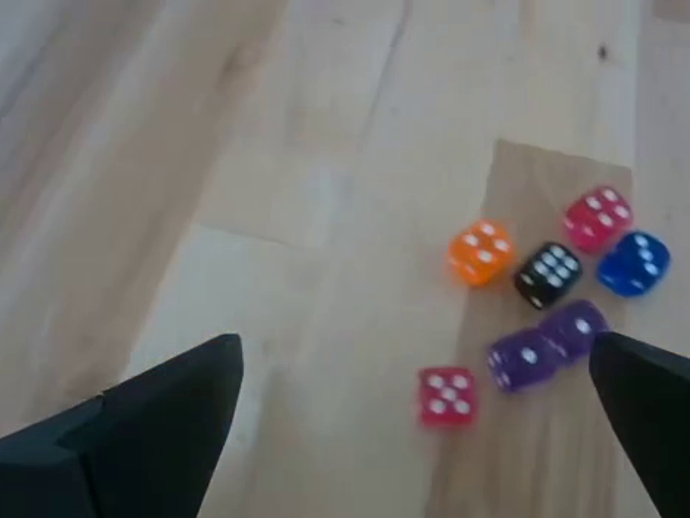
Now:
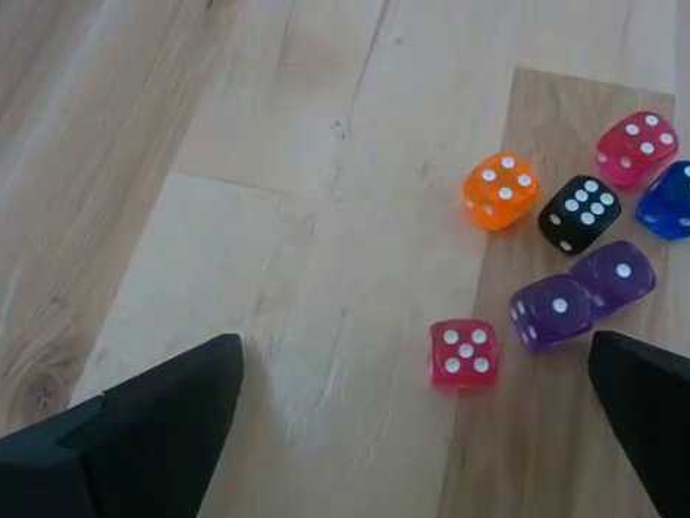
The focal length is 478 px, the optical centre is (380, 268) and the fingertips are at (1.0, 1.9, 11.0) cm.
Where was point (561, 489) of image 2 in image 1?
[528, 515]
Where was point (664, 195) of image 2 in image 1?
[619, 260]
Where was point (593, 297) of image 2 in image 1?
[558, 348]
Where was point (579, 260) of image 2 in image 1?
[546, 316]
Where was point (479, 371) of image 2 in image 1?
[460, 412]
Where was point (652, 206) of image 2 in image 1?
[610, 268]
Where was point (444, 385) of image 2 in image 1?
[429, 423]
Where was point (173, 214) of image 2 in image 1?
[193, 262]
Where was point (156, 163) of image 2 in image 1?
[178, 213]
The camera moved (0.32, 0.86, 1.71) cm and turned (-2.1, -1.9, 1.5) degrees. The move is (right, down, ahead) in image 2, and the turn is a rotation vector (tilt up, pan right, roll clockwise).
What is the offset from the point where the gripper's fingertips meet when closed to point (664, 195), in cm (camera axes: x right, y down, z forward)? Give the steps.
In image 1: (619, 260)
Lens distortion: small
Without the rotation = (619, 260) rotated by (2.1, 1.9, -1.5) degrees = (639, 236)
Shift in y = 236 - 195 = 41 px
Pixels from centre = 236 - 268 = -32 px
Depth = (focal length · move down - pixels from centre · move ahead) / shift = (478 · 0.86 - (-32) · 1.71) / 41 = (411.08 - (-54.72)) / 41 = 465.8 / 41 = 11.4 cm
Right of the camera = (x - centre x) · depth / focal length = (664 - 380) · 11.4 / 478 = 6.8 cm
Down from the camera = (y - centre y) · depth / focal length = (195 - 268) · 11.4 / 478 = -1.7 cm
Offset = (right, down, depth) - fingertips = (6.8, -1.7, 11.4) - (1.0, 1.9, 11.0) = (5.8, -3.6, 0.4) cm
Would the fingertips close on that exact spot? no
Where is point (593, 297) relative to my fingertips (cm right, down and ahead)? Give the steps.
In image 1: (558, 348)
Lens distortion: small
Without the rotation = (558, 348) rotated by (2.1, 1.9, -1.5) degrees = (577, 326)
Shift in y = 326 - 297 = 29 px
Pixels from centre = 326 - 268 = 58 px
Depth = (focal length · move down - pixels from centre · move ahead) / shift = (478 · 0.86 - 58 · 1.71) / 29 = (411.08 - 99.18) / 29 = 311.9 / 29 = 10.8 cm
Right of the camera = (x - centre x) · depth / focal length = (593 - 380) · 10.8 / 478 = 4.8 cm
Down from the camera = (y - centre y) · depth / focal length = (297 - 268) · 10.8 / 478 = 0.7 cm
Offset = (right, down, depth) - fingertips = (4.8, 0.7, 10.8) - (1.0, 1.9, 11.0) = (3.8, -1.2, -0.2) cm
Would the fingertips close on that exact spot? maybe
